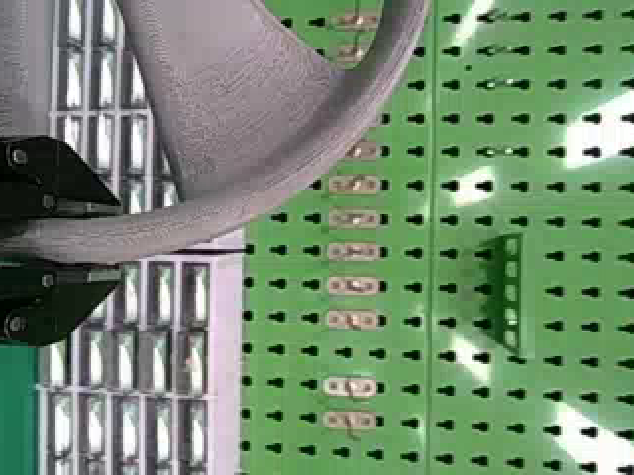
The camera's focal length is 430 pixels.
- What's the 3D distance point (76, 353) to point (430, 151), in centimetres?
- approx 52.4 centimetres
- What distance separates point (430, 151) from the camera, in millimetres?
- About 615 millimetres from the camera.
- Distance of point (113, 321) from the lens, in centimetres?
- Depth: 47.0 centimetres.
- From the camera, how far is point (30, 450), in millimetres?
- Looks like 460 millimetres.
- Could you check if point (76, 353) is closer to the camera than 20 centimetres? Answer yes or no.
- No.
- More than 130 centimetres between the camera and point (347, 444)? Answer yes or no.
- No.
